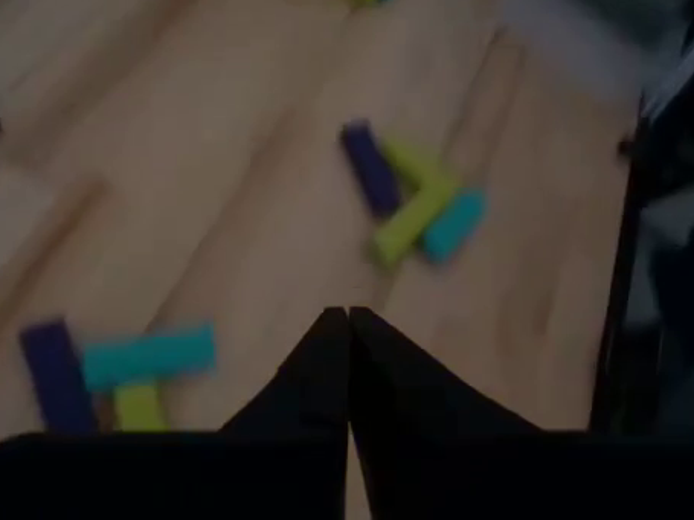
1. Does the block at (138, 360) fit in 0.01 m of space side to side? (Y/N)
N
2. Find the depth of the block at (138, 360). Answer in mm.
About 288 mm
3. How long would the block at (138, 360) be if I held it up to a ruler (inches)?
About 3.0 in
